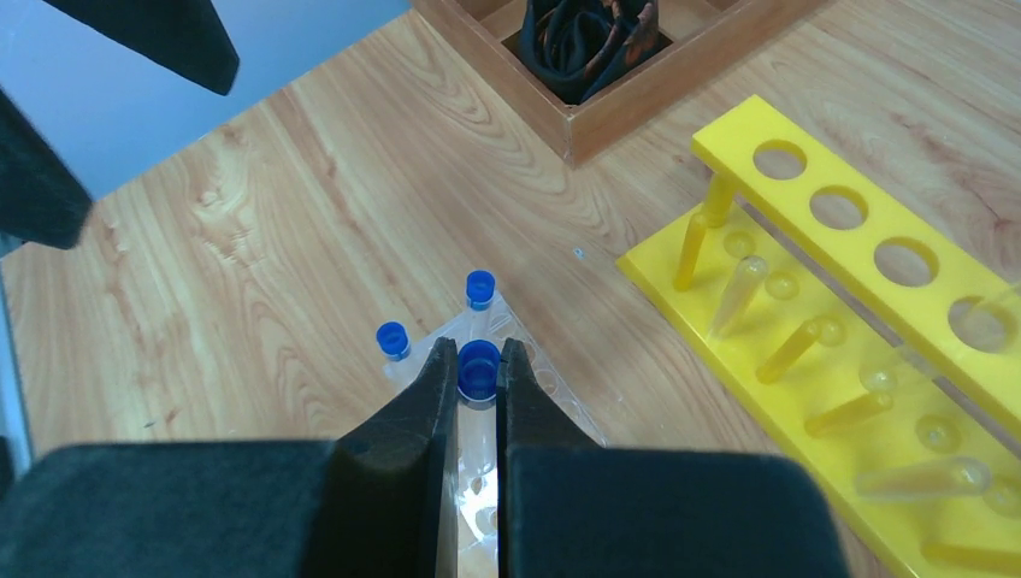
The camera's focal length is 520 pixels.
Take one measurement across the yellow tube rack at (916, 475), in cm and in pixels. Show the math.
Real span ≈ 11.3 cm
Edge pixels: (770, 433), (969, 255)
Span in pixels = √((969 − 770)² + (433 − 255)²) = 267 px
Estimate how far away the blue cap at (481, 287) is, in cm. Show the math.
Real span ≈ 1.8 cm
Edge pixels: (481, 270), (481, 310)
Span in pixels = 310 − 270 = 40 px
Depth = focal length × real span ÷ span in pixels = 520 × 1.8 ÷ 40 = 23.4 cm
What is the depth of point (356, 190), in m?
0.376
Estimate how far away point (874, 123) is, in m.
0.327
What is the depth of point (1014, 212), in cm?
28.8
